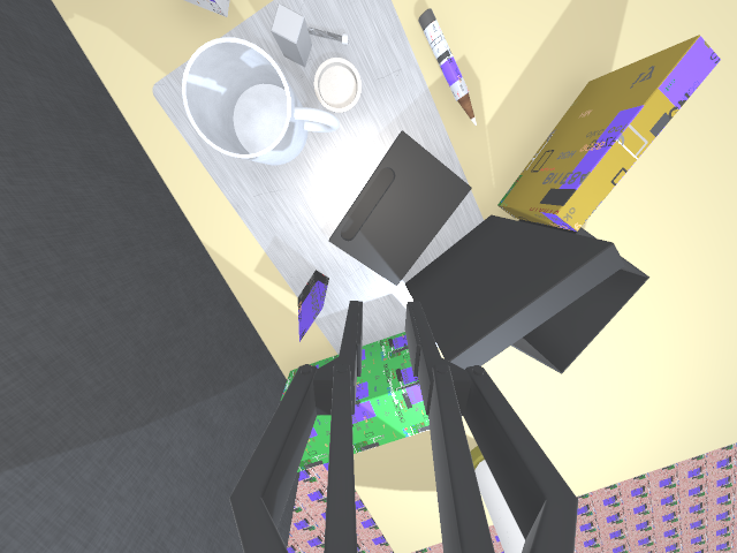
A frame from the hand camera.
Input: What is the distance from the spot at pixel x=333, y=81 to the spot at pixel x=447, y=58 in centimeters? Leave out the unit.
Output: 12
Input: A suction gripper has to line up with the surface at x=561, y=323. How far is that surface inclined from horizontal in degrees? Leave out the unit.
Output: 90
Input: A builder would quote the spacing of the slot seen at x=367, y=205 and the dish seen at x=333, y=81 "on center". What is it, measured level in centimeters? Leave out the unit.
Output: 13
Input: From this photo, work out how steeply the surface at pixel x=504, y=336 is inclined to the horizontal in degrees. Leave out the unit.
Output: 0
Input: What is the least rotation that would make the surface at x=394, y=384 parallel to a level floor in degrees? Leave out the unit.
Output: 89
